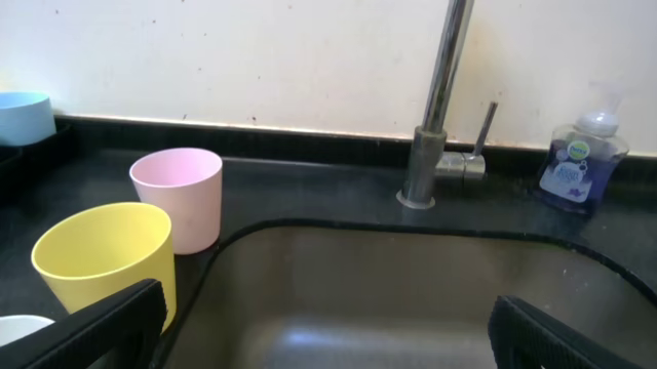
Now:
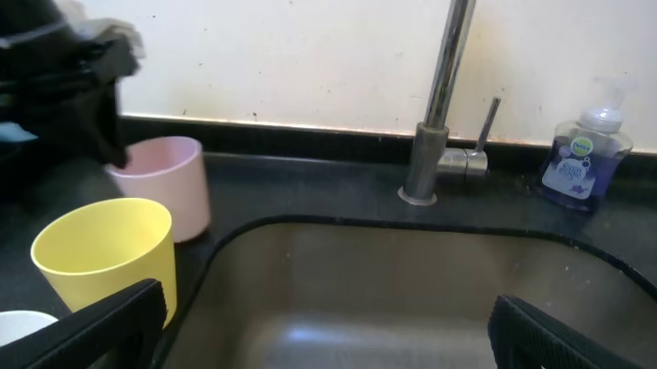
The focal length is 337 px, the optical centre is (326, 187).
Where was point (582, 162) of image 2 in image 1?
[579, 165]
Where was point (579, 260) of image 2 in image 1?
[577, 263]
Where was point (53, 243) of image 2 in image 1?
[54, 247]
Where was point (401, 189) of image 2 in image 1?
[400, 192]
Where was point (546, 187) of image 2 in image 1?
[544, 190]
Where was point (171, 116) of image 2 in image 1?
[171, 120]
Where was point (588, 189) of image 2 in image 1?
[585, 192]
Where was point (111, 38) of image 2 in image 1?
moved
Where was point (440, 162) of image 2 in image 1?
[438, 166]
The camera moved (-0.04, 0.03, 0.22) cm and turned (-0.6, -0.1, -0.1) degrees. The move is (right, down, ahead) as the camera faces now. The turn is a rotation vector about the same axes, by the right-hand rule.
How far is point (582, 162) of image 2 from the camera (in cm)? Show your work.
Match in image 1: (579, 165)
Lens distortion: small
Without the rotation = (579, 165) rotated by (0.6, 0.1, 0.1) degrees = (580, 162)
Shift in x = 580 − 582 = -2 px, too small to triangulate
Depth by eye ≈ 41.9 cm
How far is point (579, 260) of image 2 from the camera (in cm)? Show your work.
Match in image 1: (577, 263)
Lens distortion: small
Without the rotation = (577, 263) rotated by (0.6, 0.1, 0.1) degrees = (577, 260)
Shift in x = 577 − 579 = -2 px, too small to triangulate
Depth by eye ≈ 37.0 cm
